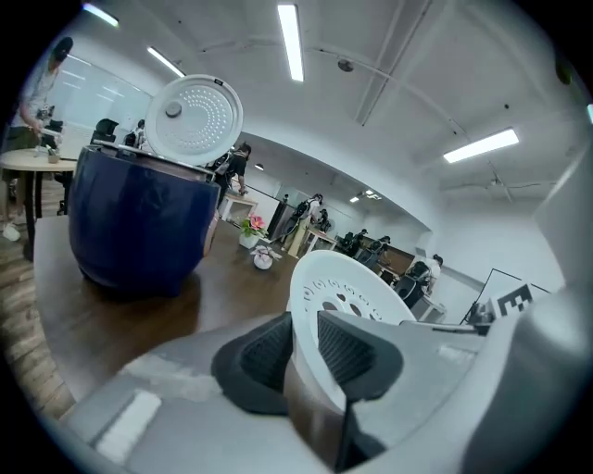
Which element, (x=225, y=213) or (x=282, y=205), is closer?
(x=225, y=213)

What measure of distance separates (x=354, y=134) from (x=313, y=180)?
307.8cm

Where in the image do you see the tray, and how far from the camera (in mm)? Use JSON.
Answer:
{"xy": [351, 282], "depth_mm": 180}

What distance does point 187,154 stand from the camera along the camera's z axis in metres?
0.27

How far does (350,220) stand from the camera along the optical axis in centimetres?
550.4

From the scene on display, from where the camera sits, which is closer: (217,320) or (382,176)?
(217,320)

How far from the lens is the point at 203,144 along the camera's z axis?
284 millimetres

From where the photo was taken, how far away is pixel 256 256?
1.455ft

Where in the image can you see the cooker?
[139,222]

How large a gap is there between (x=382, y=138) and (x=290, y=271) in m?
3.48

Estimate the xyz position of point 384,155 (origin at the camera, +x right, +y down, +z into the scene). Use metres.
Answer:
(1.816, -1.867, 2.437)

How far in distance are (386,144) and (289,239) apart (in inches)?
118.84

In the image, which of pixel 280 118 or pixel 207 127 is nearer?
pixel 207 127

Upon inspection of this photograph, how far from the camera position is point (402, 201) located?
2.56 m

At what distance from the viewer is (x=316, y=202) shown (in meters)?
2.85

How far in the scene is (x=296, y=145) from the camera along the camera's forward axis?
2.62m

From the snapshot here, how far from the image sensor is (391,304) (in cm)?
16.1

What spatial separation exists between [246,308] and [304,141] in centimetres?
325.4

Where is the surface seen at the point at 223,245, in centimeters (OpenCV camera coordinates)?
(-28.1, 1.5, 47.5)
